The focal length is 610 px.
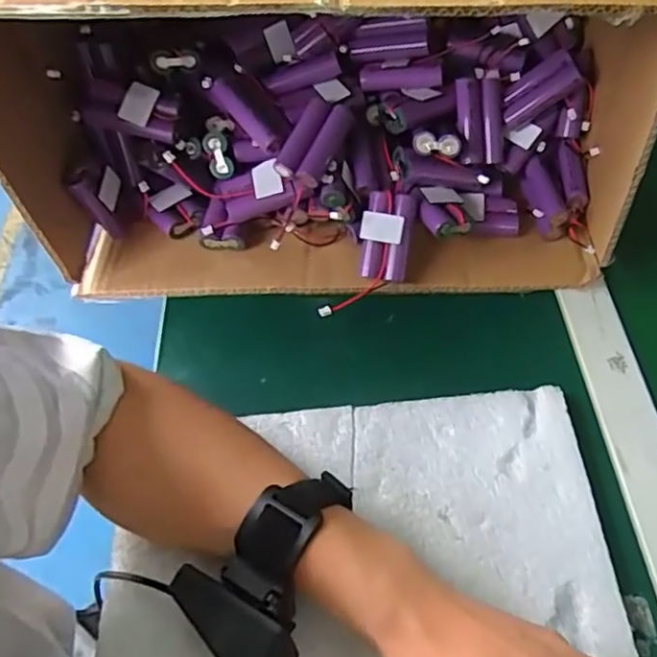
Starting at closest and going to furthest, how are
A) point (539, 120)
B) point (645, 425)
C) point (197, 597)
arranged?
point (197, 597), point (645, 425), point (539, 120)

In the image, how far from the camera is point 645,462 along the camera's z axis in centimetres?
37.2

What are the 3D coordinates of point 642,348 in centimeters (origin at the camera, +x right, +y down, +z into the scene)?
(25.2, 1.6, 45.5)

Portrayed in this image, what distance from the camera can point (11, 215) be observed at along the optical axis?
1597mm

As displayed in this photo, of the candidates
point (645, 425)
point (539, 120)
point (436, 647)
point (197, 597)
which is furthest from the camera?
point (539, 120)

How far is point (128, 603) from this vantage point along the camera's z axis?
359 mm

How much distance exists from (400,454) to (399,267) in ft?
0.47

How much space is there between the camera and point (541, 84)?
0.44 m

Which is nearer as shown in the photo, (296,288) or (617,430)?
(617,430)

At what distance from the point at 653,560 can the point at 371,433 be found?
7.23 inches

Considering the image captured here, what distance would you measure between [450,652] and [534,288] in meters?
0.28

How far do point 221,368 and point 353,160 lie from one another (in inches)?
7.33

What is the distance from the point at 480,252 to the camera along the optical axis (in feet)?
1.55

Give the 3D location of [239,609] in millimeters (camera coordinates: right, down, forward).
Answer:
(-40, 136, 314)

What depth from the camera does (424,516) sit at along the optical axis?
362 mm

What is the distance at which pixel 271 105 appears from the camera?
47.6 cm

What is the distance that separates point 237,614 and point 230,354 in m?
0.19

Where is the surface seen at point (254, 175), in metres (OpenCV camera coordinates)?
(-0.053, -0.117, 0.469)

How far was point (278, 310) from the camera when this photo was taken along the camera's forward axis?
47.3 centimetres

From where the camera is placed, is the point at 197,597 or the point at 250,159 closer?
the point at 197,597

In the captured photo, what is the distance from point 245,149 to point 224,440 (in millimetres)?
238

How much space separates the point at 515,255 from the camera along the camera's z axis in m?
0.47

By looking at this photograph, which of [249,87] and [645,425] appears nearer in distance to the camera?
[645,425]
